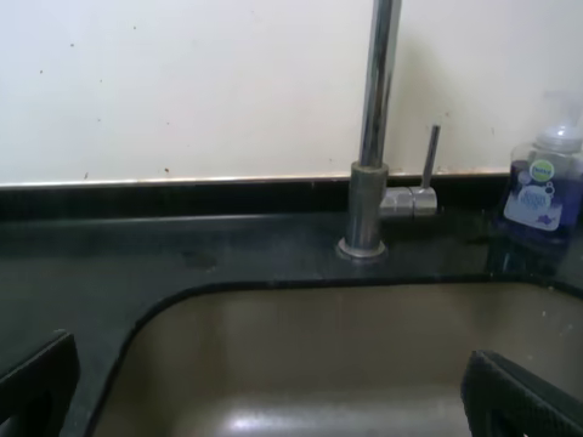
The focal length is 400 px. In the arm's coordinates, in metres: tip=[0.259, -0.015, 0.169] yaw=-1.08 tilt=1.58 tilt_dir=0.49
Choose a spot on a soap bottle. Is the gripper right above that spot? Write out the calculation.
Soap bottle: pixel (545, 182)
Where the gripper would land: below the image
Gap right in the image ≈ 0.273 m
Gap up in the image ≈ 0.313 m
Image right, in the arm's axes = (cos(yaw), sin(yaw)) = (cos(-1.08), sin(-1.08)) = (0.471, -0.882)
Image up, in the arm's axes = (-sin(yaw), cos(yaw)) = (0.882, 0.471)
Move = gap right × image right + gap up × image up = 0.273 × (0.471, -0.882) + 0.313 × (0.882, 0.471) = (0.405, -0.093) m
Target = tip + move = (0.259, -0.015) + (0.405, -0.093) = (0.664, -0.108) m
Length of the move = √(0.405² + (-0.093)²) = 0.416 m
Lined up (within 0.02 m)? 0.416 ≥ 0.02, so no
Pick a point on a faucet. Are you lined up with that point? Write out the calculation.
Faucet: pixel (377, 121)
Where the gripper would land: below the image
Gap right in the image ≈ 0.089 m
Gap up in the image ≈ 0.290 m
Image right, in the arm's axes = (cos(yaw), sin(yaw)) = (cos(-1.08), sin(-1.08)) = (0.471, -0.882)
Image up, in the arm's axes = (-sin(yaw), cos(yaw)) = (0.882, 0.471)
Move = gap right × image right + gap up × image up = 0.089 × (0.471, -0.882) + 0.290 × (0.882, 0.471) = (0.298, 0.058) m
Target = tip + move = (0.259, -0.015) + (0.298, 0.058) = (0.557, 0.043) m
Length of the move = √(0.298² + 0.058²) = 0.304 m
Lined up (within 0.02 m)? 0.304 ≥ 0.02, so no
